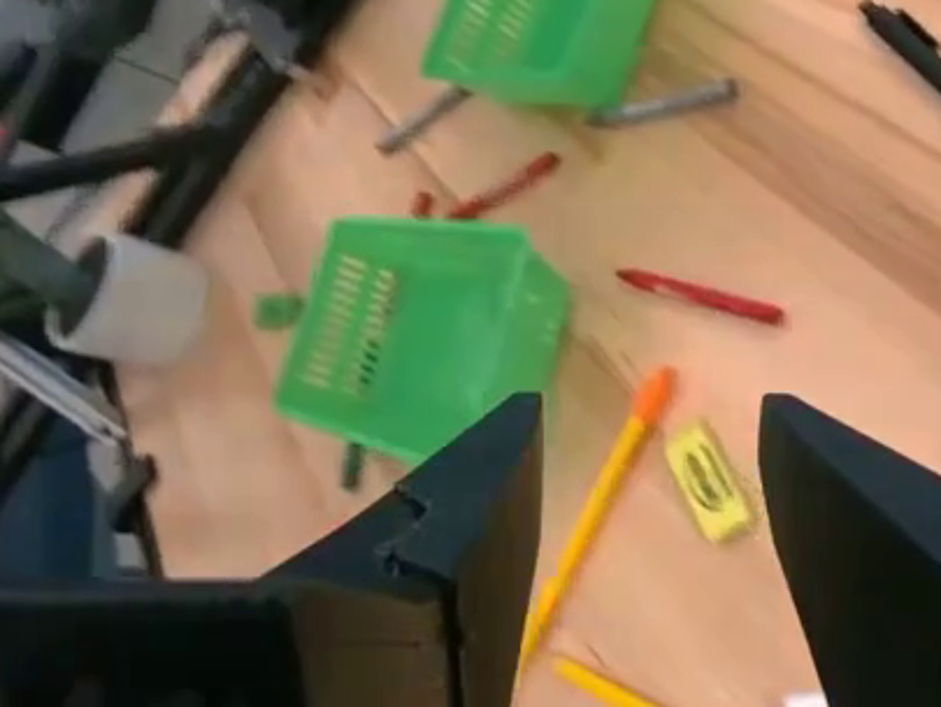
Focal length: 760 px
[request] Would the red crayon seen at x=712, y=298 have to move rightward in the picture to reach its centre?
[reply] no
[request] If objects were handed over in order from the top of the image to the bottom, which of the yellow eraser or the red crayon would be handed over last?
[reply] the yellow eraser
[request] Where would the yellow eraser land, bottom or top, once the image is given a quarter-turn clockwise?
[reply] bottom
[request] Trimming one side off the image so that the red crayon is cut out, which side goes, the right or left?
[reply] right
